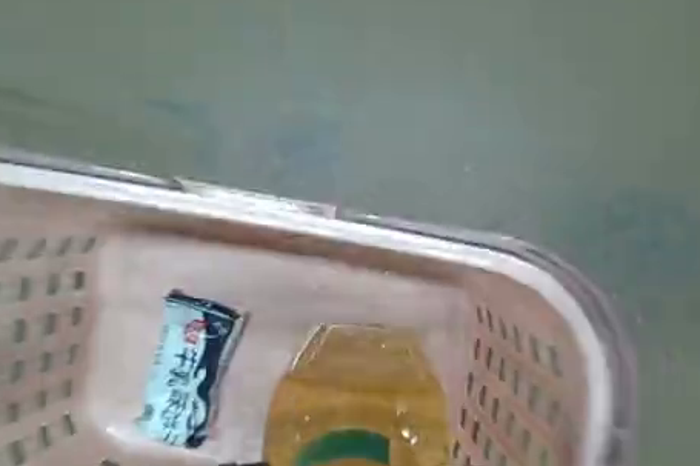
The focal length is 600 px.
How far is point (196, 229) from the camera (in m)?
0.361
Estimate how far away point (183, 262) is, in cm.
36.8
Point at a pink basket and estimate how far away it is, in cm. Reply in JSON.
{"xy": [406, 245], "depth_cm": 21.0}
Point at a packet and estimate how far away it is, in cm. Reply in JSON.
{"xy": [186, 369], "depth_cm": 35.7}
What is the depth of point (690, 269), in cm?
38.8
